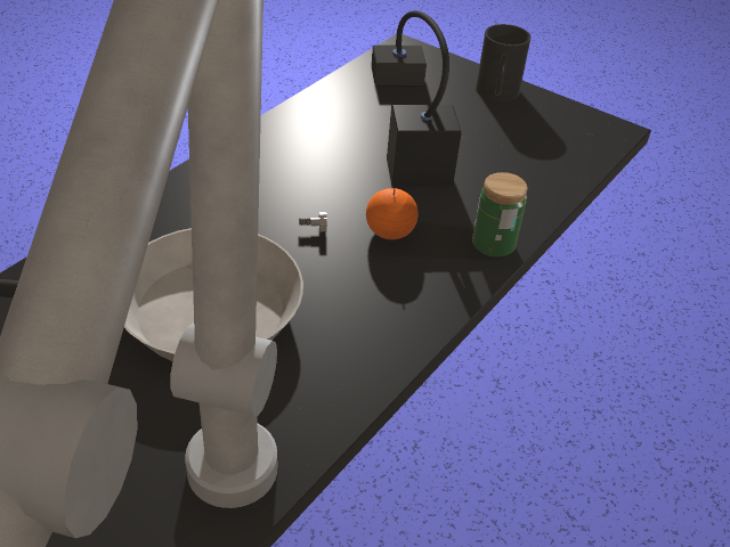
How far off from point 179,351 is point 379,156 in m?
0.69

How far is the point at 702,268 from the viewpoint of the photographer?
97.74 inches

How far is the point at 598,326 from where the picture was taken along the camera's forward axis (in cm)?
228.1

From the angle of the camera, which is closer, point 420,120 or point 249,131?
point 249,131

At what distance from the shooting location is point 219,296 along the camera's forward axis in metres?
0.74

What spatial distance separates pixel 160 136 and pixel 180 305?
0.67 m

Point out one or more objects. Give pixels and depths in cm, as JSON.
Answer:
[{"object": "mug", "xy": [502, 63], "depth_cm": 147.3}, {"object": "jar", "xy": [500, 214], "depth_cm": 117.5}]

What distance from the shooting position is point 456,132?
50.53 inches

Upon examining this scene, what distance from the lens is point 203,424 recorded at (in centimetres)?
85.8

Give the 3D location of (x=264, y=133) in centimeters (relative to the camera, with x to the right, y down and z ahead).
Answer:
(-16.8, -23.3, 143.2)

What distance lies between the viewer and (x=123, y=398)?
1.403ft

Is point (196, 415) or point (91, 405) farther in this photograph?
point (196, 415)

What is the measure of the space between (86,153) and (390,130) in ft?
3.05

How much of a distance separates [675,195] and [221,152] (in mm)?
2354

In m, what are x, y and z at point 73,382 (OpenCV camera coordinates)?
(-0.141, 0.053, 0.415)

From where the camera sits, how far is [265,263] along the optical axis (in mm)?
1166

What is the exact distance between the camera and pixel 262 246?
3.825ft

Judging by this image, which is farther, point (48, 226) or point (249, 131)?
point (249, 131)
